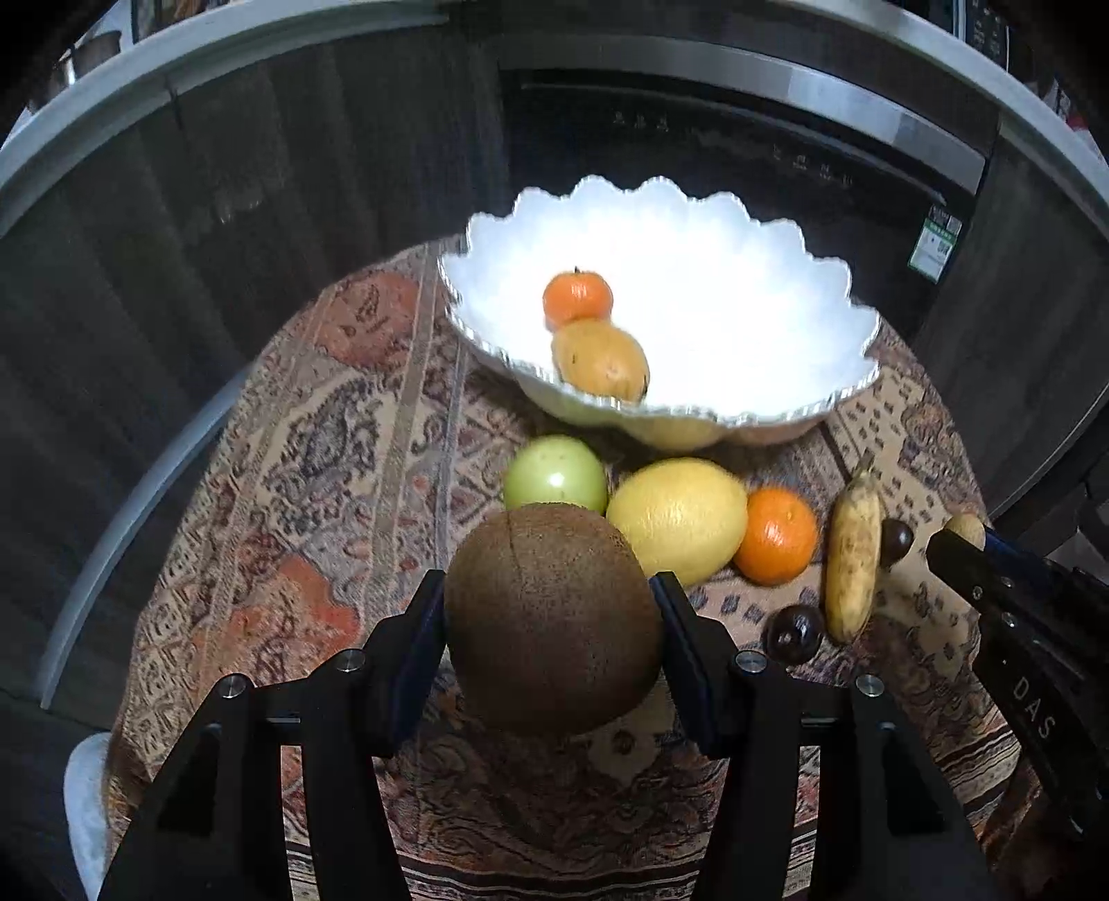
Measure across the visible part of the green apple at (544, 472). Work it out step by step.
Real size ≈ 4.5 cm
Endpoints: (506, 470), (607, 476)
Apparent size = √((607 − 506)² + (476 − 470)²) = 101 px
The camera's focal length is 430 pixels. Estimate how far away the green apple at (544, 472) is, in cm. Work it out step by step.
Depth = focal length × real size ÷ apparent size = 430 × 4.5 ÷ 101 = 19.2 cm
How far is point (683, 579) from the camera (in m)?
0.161
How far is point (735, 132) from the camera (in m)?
0.321
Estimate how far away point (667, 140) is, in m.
0.371
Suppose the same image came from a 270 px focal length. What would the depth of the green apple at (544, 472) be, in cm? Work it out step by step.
Depth = focal length × real size ÷ apparent size = 270 × 4.5 ÷ 101 = 12.0 cm
